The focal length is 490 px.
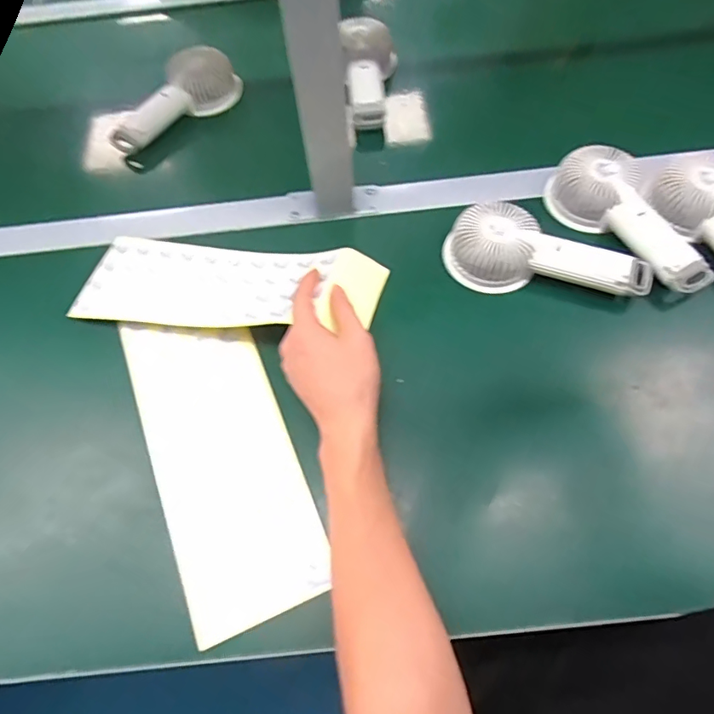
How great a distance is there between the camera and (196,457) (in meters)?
0.421

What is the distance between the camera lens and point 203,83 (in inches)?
23.70

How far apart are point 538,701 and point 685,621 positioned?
0.114 m

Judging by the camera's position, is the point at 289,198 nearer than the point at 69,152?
Yes

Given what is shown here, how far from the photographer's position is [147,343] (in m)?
0.465

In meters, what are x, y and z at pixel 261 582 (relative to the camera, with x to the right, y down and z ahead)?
(-0.073, 0.172, 0.376)

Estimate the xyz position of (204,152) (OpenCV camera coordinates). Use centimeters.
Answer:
(-19.4, -26.2, 62.8)

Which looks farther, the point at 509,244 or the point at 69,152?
the point at 69,152

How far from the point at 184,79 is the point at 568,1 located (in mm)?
669

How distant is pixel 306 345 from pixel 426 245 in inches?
7.68

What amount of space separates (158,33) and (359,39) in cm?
38.5

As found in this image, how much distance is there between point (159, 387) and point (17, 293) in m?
0.198

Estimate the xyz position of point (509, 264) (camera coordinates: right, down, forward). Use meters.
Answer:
(0.141, -0.086, 0.455)

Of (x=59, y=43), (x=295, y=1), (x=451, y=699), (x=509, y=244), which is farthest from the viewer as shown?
(x=59, y=43)

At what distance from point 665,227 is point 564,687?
0.413m

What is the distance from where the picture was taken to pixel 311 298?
424 millimetres

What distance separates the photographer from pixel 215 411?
439mm

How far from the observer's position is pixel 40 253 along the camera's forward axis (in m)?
0.527

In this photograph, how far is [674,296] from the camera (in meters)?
0.449

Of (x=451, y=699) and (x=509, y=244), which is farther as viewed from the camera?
(x=509, y=244)

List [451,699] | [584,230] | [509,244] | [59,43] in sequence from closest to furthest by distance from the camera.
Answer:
[451,699], [509,244], [584,230], [59,43]

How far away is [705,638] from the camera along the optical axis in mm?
318

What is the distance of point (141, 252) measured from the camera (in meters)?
0.515
